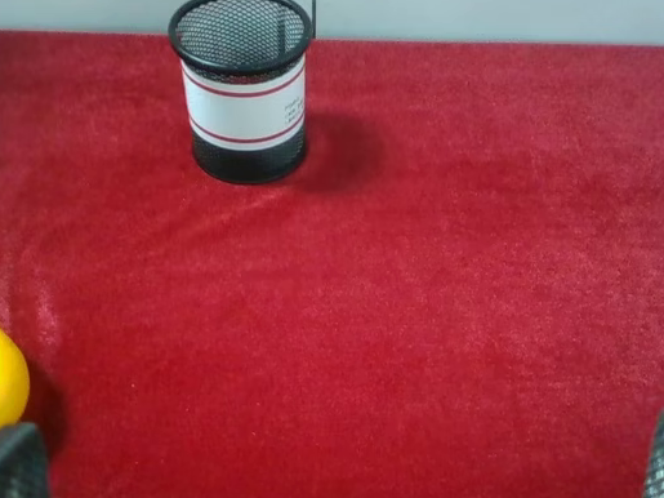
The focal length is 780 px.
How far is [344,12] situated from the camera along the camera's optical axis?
0.663 m

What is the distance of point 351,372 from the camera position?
0.440 metres

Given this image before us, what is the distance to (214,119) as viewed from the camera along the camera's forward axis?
1.651 feet

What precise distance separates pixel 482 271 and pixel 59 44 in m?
0.383

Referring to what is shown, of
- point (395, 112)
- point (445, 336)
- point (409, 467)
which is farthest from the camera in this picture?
point (395, 112)

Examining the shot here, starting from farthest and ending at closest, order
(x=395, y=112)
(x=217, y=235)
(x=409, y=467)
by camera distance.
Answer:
(x=395, y=112) → (x=217, y=235) → (x=409, y=467)

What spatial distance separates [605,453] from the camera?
41.4cm

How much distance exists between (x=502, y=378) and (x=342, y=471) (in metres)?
0.108

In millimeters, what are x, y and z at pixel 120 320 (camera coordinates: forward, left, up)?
(458, 123, -42)

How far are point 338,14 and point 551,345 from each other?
347 millimetres

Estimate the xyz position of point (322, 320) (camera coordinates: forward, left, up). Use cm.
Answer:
(46.4, 0.5, -4.2)

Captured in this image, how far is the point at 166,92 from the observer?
1.960 ft

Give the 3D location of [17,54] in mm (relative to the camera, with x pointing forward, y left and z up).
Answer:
(621, 245, 151)

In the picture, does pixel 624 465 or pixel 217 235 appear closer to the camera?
pixel 624 465

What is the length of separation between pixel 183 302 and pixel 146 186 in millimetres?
104

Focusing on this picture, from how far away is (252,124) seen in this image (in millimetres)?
503

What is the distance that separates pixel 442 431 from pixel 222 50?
0.894 feet

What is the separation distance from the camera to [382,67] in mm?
630

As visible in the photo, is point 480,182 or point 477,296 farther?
point 480,182

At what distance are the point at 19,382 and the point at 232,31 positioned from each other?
25.4 centimetres

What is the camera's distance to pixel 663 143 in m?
0.582

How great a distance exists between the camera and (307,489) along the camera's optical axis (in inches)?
15.51

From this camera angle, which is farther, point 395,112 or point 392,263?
point 395,112
